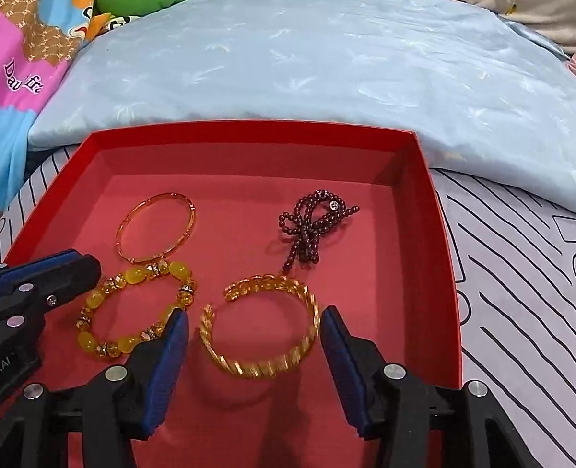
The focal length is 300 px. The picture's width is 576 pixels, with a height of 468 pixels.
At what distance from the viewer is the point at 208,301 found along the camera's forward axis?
15.7 centimetres

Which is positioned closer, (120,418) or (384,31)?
(120,418)

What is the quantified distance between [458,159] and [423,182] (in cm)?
7.2

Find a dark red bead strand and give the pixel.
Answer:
(311, 227)

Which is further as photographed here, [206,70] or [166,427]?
[206,70]

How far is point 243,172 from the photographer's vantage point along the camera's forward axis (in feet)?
0.686

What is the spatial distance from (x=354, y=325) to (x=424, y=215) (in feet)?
0.220

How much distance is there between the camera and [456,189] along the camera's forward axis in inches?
7.84

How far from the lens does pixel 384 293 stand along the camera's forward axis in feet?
0.512

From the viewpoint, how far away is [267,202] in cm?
19.6

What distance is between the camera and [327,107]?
0.687 ft

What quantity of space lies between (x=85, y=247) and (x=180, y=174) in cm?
9.2

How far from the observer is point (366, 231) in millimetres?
180

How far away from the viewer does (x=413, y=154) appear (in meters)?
0.163

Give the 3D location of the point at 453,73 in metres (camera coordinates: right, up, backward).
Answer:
(0.188, 0.176, -0.258)

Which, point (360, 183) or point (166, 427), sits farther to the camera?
point (360, 183)

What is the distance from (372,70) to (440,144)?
0.115 m

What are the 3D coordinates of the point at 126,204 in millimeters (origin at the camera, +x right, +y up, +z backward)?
(-123, 24, -204)

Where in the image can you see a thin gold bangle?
[157, 227]

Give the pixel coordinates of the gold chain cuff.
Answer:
[267,366]
